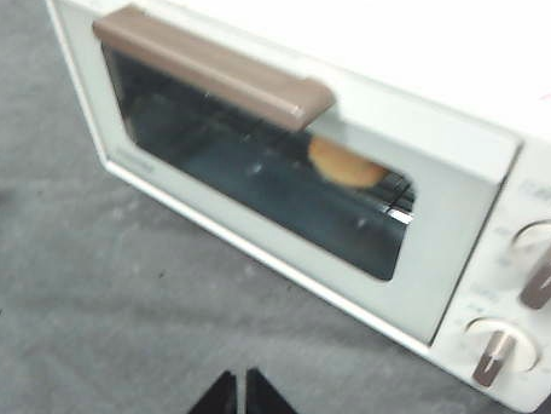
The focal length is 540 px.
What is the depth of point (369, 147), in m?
0.25
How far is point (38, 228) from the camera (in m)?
0.45
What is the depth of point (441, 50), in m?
0.23
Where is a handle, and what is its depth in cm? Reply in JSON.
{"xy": [289, 101], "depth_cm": 23.4}
